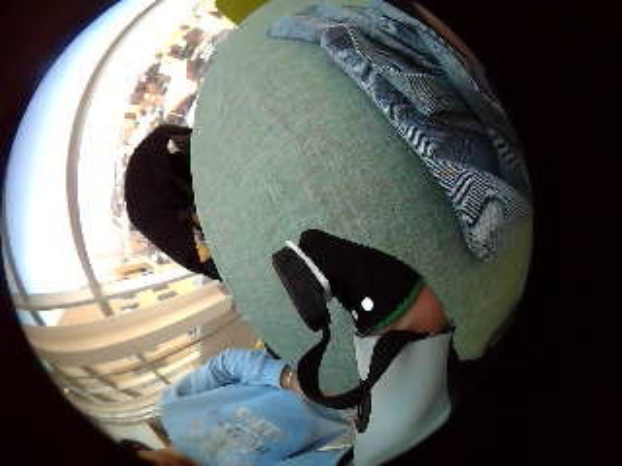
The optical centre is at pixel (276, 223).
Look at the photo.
Out of the spot at pixel column 240, row 208 and the spot at pixel column 189, row 185, the one further from the camera is the spot at pixel column 189, row 185.
The spot at pixel column 226, row 241 is at a depth of 0.213 m.
From where the picture was taken, the spot at pixel column 275, row 171 is about 0.155 m away.
